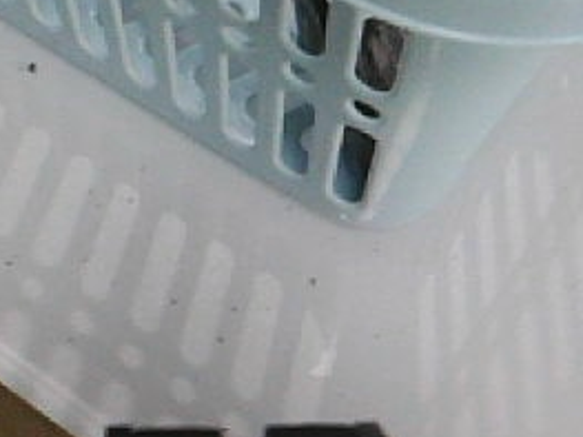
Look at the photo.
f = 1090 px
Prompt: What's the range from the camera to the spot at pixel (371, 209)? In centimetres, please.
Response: 34.1

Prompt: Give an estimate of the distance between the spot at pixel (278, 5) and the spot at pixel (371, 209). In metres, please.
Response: 0.100

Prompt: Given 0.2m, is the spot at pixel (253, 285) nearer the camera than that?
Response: no

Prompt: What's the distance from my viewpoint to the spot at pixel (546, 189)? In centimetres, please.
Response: 38.2

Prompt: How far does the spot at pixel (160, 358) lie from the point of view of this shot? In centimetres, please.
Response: 34.3

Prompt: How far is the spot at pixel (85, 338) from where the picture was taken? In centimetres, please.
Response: 34.4

